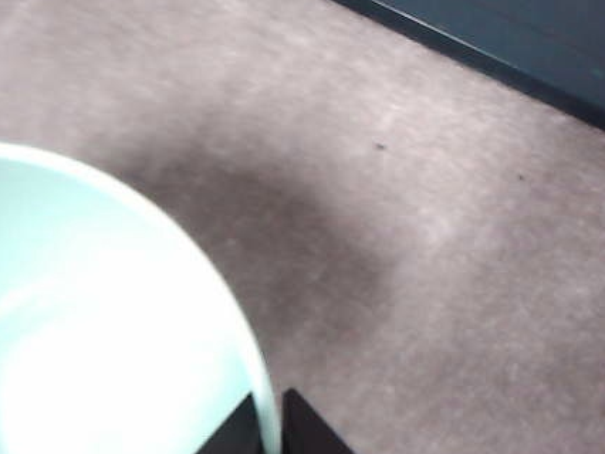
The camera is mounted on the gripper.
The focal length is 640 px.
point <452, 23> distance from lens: 15.9 cm
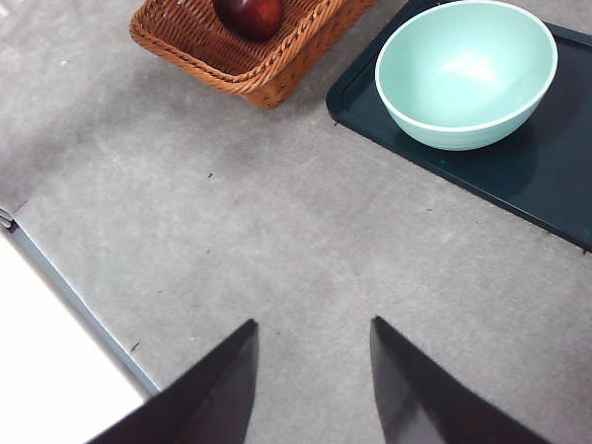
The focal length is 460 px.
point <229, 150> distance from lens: 42.4 cm
